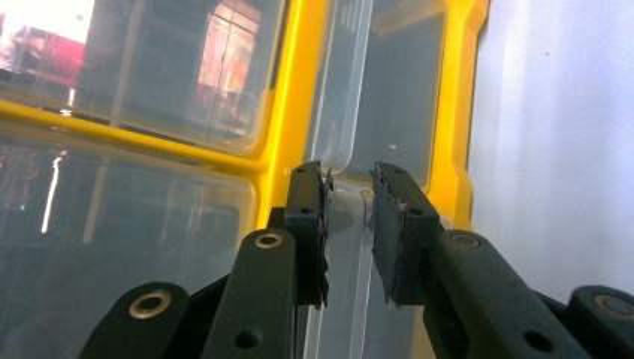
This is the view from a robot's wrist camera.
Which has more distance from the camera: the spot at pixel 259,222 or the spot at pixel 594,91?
Looks like the spot at pixel 594,91.
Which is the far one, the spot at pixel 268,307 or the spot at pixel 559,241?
The farther one is the spot at pixel 559,241.
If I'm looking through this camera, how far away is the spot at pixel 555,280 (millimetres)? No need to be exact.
I'd say 137 mm.
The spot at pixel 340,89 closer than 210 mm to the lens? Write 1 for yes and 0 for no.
1
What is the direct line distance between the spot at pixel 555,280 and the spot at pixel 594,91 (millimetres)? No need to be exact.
Approximately 83 mm.
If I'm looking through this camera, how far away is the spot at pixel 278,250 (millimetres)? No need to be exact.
The camera is 68 mm from the spot at pixel 278,250.
